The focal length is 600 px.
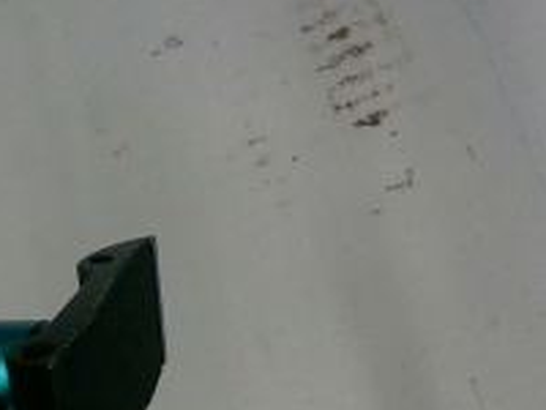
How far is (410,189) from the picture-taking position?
0.269 m

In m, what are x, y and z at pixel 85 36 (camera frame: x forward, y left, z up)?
(0.301, 0.091, 0.082)

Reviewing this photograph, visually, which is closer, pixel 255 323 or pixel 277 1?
pixel 255 323

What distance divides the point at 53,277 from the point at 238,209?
9.1 centimetres

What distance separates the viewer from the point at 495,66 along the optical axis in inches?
10.91

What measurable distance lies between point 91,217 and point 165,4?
0.111 metres

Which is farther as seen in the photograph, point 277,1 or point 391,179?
point 277,1

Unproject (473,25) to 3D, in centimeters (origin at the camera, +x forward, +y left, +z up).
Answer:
(28.2, -9.6, 8.5)

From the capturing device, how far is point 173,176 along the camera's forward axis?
0.923ft

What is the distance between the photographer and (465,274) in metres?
0.258

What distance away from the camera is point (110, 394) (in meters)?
0.080

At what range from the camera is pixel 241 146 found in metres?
0.281

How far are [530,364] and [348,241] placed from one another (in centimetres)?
9.5

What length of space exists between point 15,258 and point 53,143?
0.057 meters

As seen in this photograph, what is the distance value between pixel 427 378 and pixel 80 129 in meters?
0.198

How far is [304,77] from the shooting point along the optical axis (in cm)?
28.5

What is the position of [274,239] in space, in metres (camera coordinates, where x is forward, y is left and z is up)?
(0.270, -0.001, -0.016)

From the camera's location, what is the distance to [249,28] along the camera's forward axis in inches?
11.54

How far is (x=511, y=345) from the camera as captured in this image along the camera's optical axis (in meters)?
0.250

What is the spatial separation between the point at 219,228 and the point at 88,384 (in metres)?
0.202
